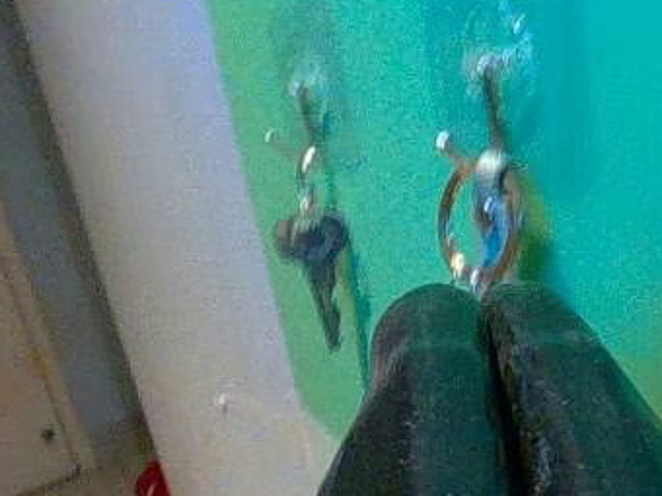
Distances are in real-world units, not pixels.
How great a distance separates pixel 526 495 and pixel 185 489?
766mm

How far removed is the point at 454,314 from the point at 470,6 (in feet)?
0.335

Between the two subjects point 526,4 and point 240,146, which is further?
point 240,146

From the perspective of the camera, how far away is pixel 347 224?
25.7cm

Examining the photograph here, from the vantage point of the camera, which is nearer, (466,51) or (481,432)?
(481,432)

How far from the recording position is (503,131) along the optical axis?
168 millimetres

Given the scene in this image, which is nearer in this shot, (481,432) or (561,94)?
(481,432)

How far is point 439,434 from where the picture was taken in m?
0.064

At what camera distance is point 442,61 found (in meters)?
0.181

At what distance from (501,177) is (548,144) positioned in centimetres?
1.2

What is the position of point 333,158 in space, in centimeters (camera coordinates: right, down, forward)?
(0.2, -2.8, 25.4)

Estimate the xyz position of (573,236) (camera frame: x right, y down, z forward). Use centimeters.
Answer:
(4.9, -0.2, 15.7)

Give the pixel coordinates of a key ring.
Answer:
[478, 216]

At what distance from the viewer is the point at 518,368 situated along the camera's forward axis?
7.4cm

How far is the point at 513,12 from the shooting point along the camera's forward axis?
6.09 inches

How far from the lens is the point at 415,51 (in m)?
0.191

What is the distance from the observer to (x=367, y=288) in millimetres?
257
